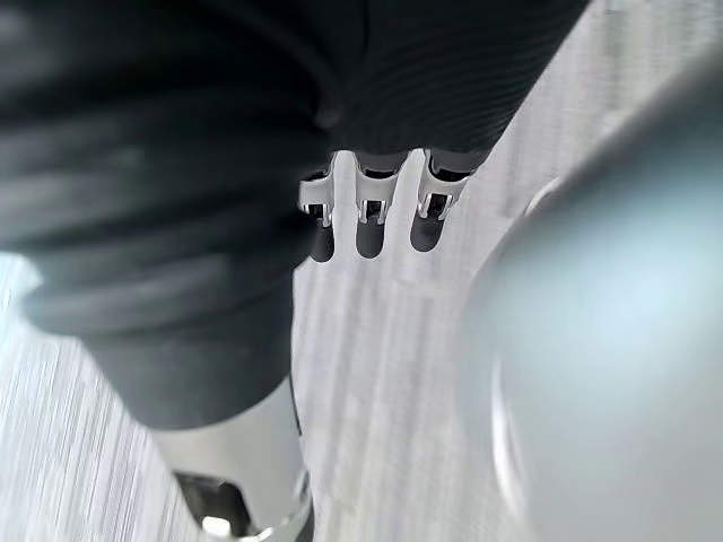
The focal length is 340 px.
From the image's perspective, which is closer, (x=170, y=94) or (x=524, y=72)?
(x=170, y=94)

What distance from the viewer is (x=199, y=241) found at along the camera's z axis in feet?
0.166

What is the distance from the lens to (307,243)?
6.9cm

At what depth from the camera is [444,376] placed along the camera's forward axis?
0.617 meters

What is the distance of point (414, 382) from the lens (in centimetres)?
64.8

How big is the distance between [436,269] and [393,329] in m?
0.147

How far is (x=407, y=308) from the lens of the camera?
0.683 meters

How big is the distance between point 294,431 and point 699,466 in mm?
215

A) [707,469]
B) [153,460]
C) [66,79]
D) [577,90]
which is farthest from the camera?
[153,460]

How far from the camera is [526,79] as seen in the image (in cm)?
7.2

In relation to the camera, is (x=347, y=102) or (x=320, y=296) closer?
(x=347, y=102)

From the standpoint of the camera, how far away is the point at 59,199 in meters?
0.045

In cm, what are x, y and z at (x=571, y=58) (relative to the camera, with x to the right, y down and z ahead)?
(37.7, -39.4, 58.8)

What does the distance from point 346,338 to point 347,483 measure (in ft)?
0.956

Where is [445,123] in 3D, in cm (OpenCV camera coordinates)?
(2.2, -3.8, 8.1)

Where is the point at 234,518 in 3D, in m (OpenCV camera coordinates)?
(-0.022, 0.044, 0.063)

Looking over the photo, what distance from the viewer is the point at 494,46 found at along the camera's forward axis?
6.2cm

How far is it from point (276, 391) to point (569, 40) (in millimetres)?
800

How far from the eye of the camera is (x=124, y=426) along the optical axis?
1228 millimetres

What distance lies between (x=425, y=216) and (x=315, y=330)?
2.192ft

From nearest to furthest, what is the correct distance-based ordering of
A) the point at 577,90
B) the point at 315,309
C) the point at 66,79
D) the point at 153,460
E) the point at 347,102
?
the point at 66,79
the point at 347,102
the point at 577,90
the point at 315,309
the point at 153,460
